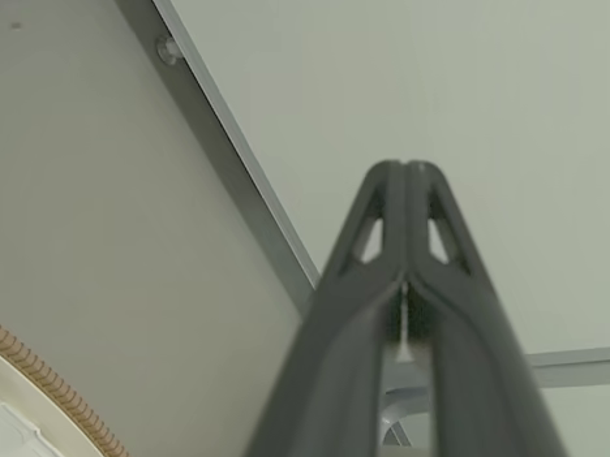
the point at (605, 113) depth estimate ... 62.4 cm.
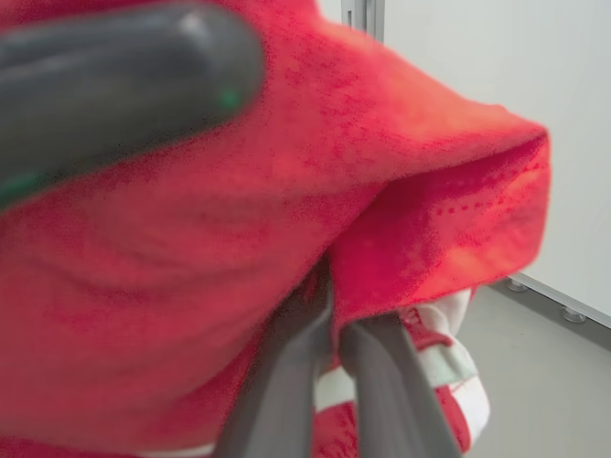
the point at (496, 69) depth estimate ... 58.7 cm.
